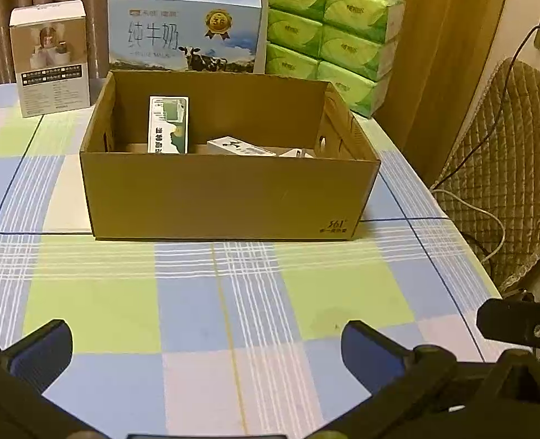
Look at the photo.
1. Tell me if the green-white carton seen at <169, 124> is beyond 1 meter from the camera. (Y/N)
N
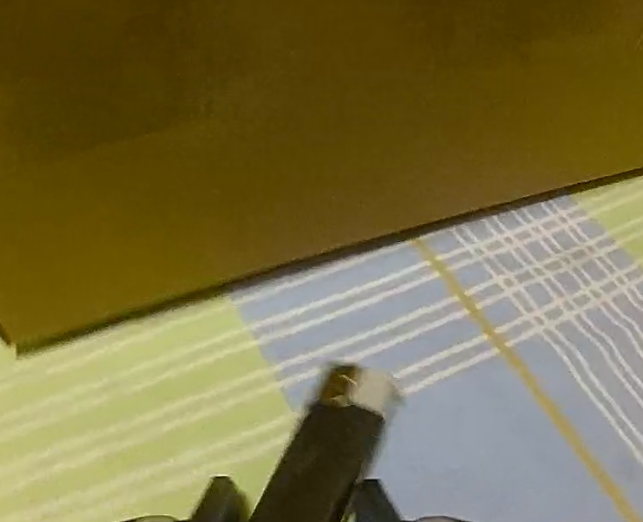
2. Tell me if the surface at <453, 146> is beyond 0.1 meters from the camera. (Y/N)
Y
